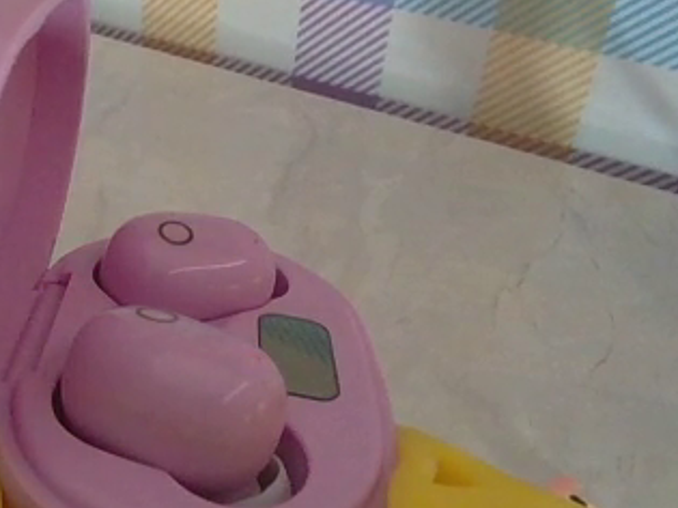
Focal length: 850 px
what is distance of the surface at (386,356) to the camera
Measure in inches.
Somewhere near 19.5 inches.

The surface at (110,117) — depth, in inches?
The depth is 26.9 inches.

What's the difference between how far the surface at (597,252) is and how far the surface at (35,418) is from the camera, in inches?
21.3 inches, approximately.

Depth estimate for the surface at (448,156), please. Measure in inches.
It's about 27.6 inches away.

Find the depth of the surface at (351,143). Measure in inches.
Roughly 27.4 inches from the viewpoint.

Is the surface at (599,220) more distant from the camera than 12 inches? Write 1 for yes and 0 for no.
1

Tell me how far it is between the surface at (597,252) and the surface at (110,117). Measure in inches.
My estimate is 15.1 inches.

